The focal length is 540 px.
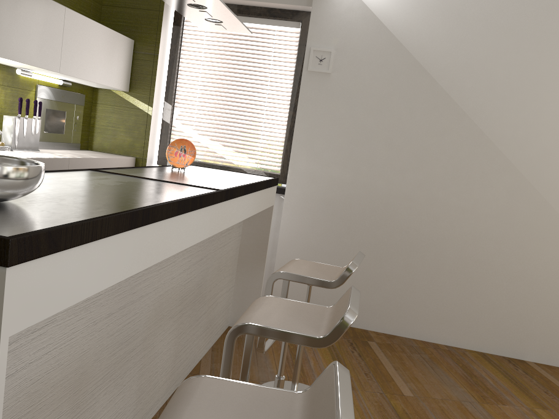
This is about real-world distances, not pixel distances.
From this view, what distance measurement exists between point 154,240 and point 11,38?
208 cm

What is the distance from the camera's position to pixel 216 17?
2.88 meters

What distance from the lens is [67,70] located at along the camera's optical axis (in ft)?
12.0

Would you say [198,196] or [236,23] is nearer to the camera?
[198,196]

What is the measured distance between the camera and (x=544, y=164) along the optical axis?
405 centimetres

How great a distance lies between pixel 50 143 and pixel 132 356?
8.27 ft

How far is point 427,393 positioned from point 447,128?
6.38 ft

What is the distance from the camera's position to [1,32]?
2.98 metres

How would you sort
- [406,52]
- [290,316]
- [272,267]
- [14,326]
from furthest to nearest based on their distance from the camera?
[272,267] → [406,52] → [290,316] → [14,326]

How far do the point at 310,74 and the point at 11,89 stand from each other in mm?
2157

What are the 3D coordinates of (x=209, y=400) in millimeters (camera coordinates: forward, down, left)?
(1303, 459, 168)

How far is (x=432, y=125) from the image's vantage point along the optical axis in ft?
13.6

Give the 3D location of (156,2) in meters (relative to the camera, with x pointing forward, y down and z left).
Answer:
(4.52, -1.73, 1.03)

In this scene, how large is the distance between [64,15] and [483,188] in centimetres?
321

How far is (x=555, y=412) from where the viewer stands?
3.34 metres

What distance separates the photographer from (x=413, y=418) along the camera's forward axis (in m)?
2.99

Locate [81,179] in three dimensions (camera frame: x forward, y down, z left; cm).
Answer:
(209, -12, 77)

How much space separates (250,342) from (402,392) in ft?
4.65

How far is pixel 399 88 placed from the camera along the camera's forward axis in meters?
4.17

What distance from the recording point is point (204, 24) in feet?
10.2

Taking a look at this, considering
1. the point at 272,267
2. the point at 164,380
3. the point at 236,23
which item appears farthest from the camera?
the point at 272,267

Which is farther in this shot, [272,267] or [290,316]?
[272,267]
